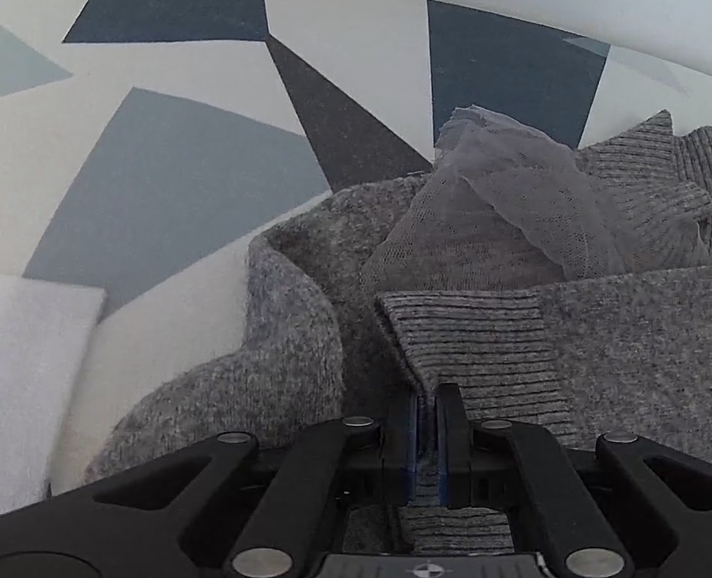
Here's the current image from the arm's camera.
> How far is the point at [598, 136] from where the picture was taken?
9.6 inches.
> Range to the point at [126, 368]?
6.7 inches.
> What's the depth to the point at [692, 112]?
10.4 inches.
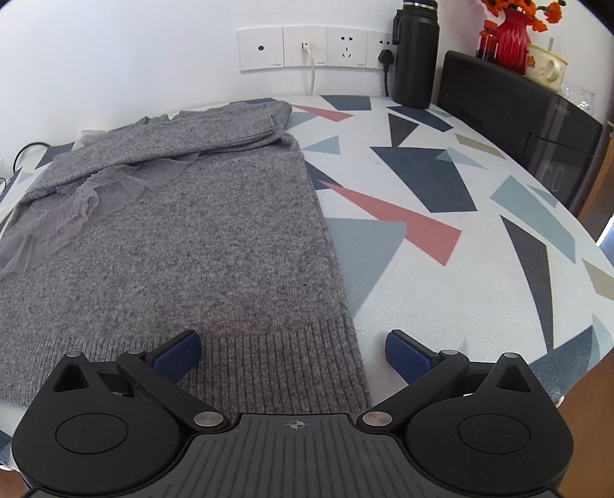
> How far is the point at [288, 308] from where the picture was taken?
6.6 inches.
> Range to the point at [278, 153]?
12.0 inches.
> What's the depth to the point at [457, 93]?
17.5 inches.
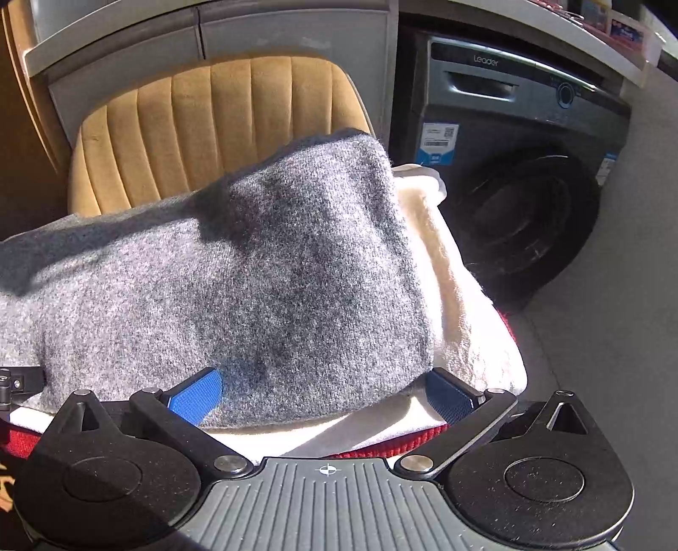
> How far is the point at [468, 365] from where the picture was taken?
4.6 inches.
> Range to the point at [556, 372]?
32.5 inches.
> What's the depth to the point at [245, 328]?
5.0 inches.
